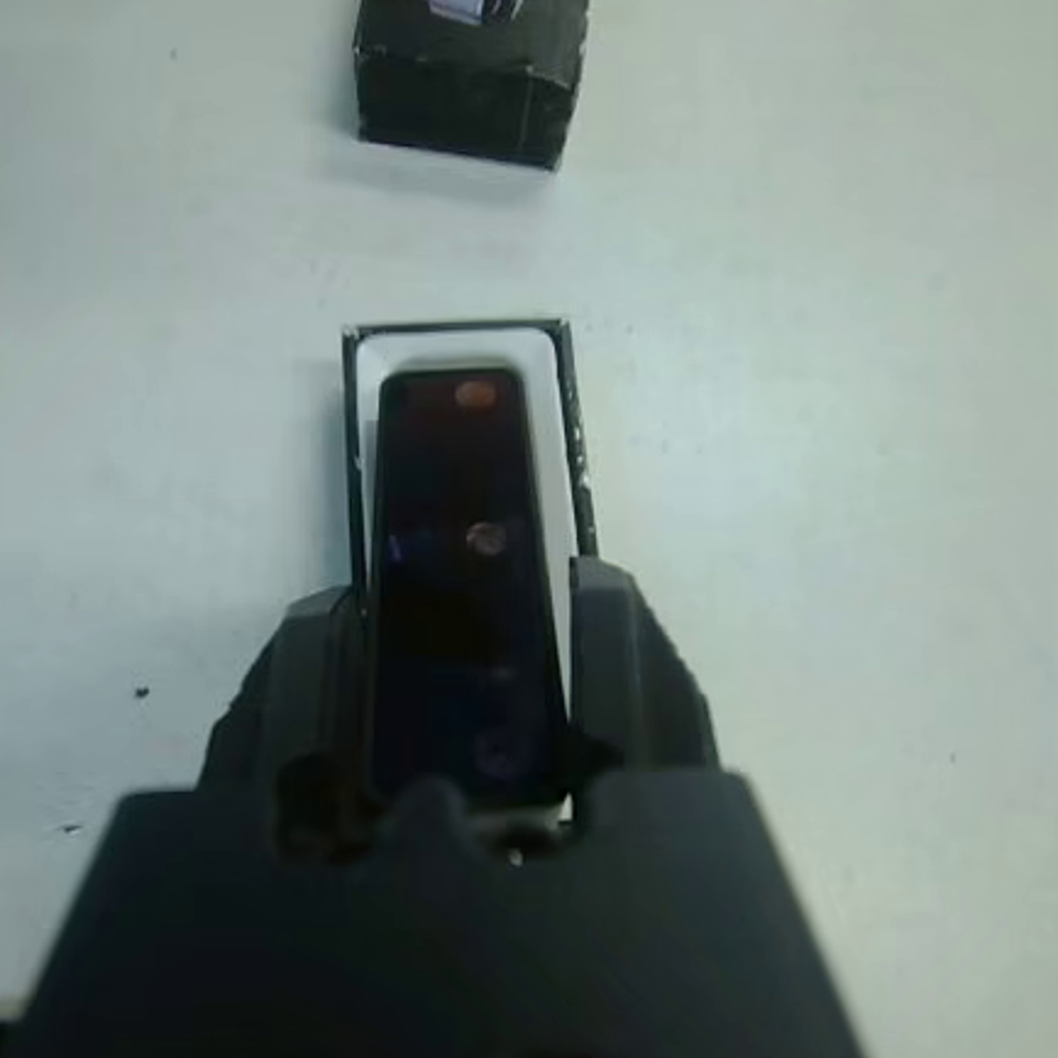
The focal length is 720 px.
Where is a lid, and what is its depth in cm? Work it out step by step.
Position in the image: (475, 54)
Edge pixels: (356, 62), (580, 81)
Size in the image = sqrt((580 - 356)**2 + (81 - 62)**2) = 225 px
Real size ~ 5.3 cm
Distance = focal length * real size / size in the image = 720 * 5.3 / 225 = 17.0 cm
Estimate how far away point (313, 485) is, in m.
0.168
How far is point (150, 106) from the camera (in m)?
0.188
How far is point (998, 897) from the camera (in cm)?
15.8
